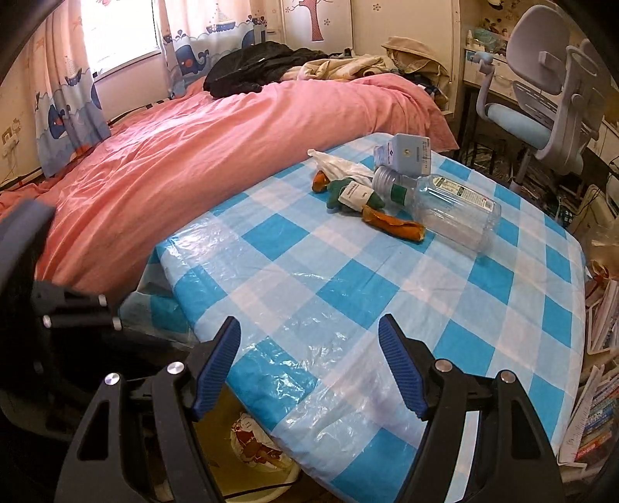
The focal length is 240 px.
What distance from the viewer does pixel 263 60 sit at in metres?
0.753

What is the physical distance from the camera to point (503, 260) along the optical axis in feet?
0.711

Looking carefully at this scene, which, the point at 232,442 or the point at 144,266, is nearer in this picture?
the point at 144,266

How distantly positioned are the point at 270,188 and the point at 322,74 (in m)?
0.737

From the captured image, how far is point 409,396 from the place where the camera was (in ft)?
0.248

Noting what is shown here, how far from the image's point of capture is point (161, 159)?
293 millimetres

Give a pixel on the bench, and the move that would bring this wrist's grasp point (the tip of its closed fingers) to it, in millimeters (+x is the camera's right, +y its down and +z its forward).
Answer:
(348, 279), offset (35, -19, 88)

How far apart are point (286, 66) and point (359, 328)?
107.4 cm

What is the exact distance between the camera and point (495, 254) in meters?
0.223

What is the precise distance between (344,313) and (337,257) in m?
0.064

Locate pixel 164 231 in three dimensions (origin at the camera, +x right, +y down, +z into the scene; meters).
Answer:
(-0.191, -0.037, 0.270)

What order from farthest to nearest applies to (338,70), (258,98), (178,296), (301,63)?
(301,63) > (338,70) > (258,98) > (178,296)

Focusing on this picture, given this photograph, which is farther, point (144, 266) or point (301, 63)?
point (301, 63)

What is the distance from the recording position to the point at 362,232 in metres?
0.258

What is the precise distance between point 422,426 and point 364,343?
0.268ft

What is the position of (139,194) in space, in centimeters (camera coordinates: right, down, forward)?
(-23.6, -9.1, 26.1)

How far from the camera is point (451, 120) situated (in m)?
0.875

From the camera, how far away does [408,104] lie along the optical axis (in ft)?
1.806
